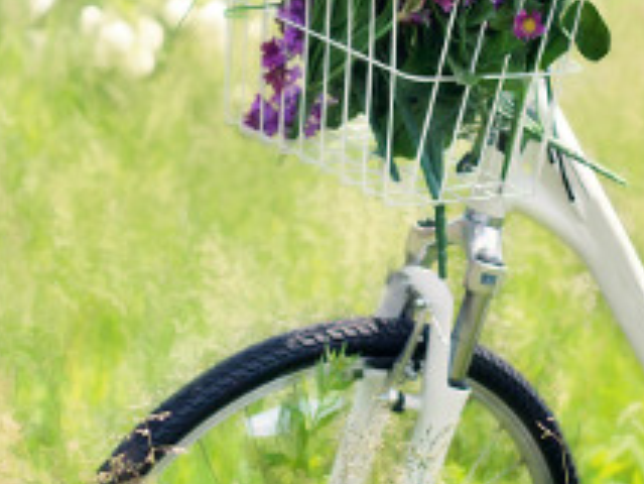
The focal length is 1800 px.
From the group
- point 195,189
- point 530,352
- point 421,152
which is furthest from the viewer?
point 195,189

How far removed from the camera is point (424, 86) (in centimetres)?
208

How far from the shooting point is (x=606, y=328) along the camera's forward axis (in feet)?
12.4

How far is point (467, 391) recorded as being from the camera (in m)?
2.27

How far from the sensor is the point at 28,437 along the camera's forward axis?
276 centimetres

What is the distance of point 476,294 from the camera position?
7.30 feet

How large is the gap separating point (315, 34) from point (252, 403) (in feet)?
1.66

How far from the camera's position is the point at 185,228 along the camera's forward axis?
12.2 feet

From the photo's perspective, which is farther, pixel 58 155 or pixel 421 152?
pixel 58 155

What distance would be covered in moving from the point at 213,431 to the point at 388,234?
128 cm

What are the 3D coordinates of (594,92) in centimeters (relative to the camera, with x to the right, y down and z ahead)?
(81, -44, 530)

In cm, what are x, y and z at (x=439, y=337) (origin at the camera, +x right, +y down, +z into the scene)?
(15, 12, 222)

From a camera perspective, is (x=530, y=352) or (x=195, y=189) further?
(x=195, y=189)

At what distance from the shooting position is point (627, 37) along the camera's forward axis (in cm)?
620

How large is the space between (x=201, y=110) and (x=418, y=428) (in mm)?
2615

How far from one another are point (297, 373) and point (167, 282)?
124cm

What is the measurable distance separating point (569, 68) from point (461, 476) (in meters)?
0.84

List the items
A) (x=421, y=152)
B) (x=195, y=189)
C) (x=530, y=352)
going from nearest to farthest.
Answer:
(x=421, y=152), (x=530, y=352), (x=195, y=189)

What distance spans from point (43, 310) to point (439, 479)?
115 cm

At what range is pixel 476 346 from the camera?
7.49 ft

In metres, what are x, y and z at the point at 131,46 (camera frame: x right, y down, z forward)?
(-0.50, -0.52, 4.79)

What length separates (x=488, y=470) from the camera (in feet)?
8.84
